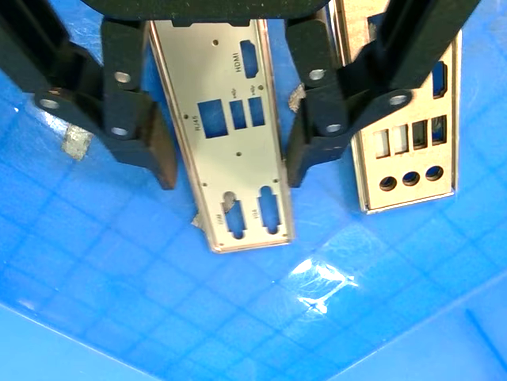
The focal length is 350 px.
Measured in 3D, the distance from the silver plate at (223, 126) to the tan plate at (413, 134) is 9 cm.
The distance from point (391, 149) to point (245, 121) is 7 cm.
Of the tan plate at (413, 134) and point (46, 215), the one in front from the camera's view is the tan plate at (413, 134).
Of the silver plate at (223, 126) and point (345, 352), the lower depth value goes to the silver plate at (223, 126).
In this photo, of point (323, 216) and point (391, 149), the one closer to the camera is point (391, 149).
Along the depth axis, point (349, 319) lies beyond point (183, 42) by 8 cm.
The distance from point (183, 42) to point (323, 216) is 11 cm.
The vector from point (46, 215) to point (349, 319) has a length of 19 cm.
